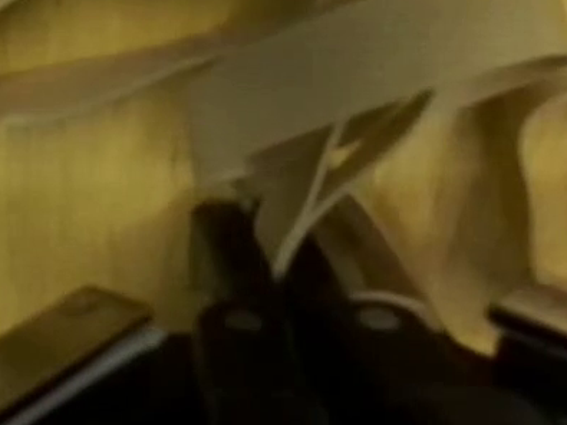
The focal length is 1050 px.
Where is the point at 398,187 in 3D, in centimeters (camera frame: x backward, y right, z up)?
(-17.3, 1.7, 0.4)

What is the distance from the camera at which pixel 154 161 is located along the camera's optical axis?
164mm

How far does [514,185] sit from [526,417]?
0.071 m

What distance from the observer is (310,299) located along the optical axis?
13.7 cm

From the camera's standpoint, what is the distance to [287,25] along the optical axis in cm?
15.3

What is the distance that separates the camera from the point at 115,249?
0.571 ft

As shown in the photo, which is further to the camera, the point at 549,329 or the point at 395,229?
the point at 395,229

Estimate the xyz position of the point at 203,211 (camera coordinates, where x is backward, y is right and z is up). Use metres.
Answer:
(-0.161, -0.012, 0.000)

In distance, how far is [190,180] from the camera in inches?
6.59

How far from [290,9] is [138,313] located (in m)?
0.052

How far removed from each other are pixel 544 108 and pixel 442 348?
5.0cm

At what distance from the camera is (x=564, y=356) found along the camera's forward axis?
0.126m

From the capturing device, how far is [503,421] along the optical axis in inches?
4.18

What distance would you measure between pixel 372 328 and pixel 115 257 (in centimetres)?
6.1

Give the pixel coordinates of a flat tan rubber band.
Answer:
(378, 61)

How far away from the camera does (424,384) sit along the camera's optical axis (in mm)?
114

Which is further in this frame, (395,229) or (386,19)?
(395,229)
